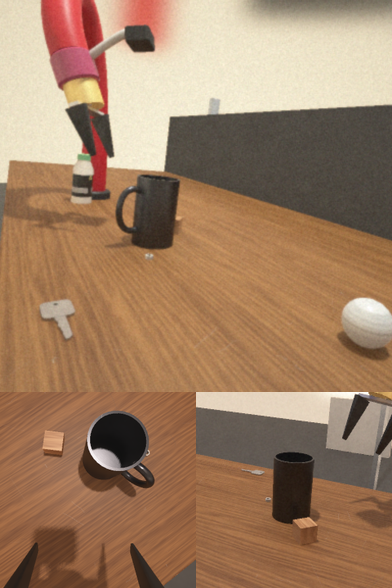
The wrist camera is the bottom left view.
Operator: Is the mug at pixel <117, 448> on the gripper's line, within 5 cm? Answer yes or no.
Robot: No.
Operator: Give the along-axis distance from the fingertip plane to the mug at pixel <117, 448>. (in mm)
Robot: 165 mm.
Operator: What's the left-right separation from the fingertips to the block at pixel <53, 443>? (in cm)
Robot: Left: 5 cm.
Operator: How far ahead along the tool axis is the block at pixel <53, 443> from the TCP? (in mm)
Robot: 138 mm.
